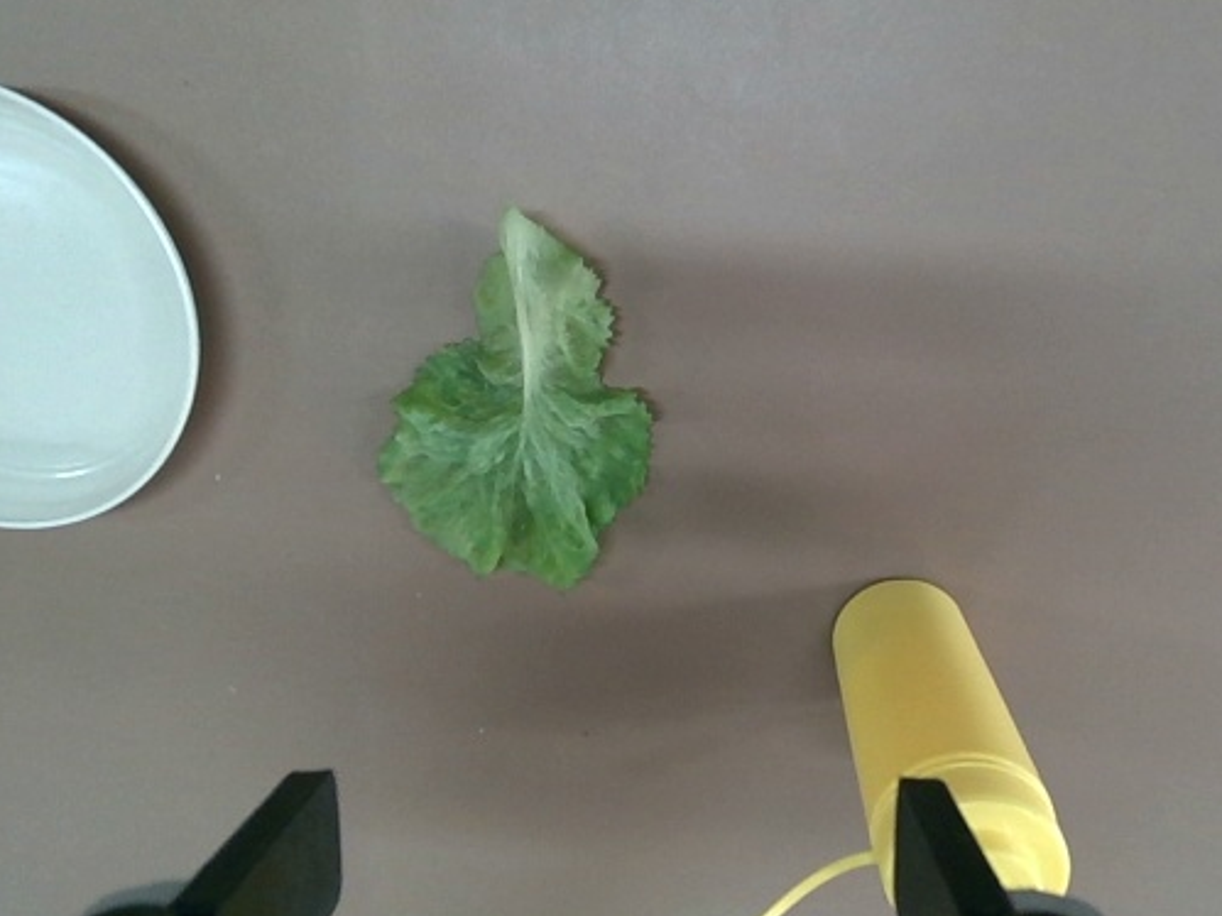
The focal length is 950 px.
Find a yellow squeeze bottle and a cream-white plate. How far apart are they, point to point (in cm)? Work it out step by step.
Yellow squeeze bottle: at (919, 696), depth ≈ 36.0 cm
Cream-white plate: at (50, 324), depth ≈ 42.8 cm
Offset across the image ≈ 40.8 cm
Depth offset = 42.8 − 36.0 = 6.8 cm
Straight-line distance = √(offset across the image² + depth offset²) = √(40.8² + 6.8²) = 41.4 cm
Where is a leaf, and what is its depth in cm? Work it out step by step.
Position in the image: (513, 459)
Opposite edges: (451, 553), (604, 302)
Size in the image = √((604 − 451)² + (553 − 302)²) = 294 px
Physical size ≈ 14.1 cm
Depth = focal length × physical size / size in the image = 950 × 14.1 / 294 = 45.6 cm
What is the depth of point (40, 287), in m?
0.423
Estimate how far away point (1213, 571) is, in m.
0.450
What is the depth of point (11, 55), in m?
0.397
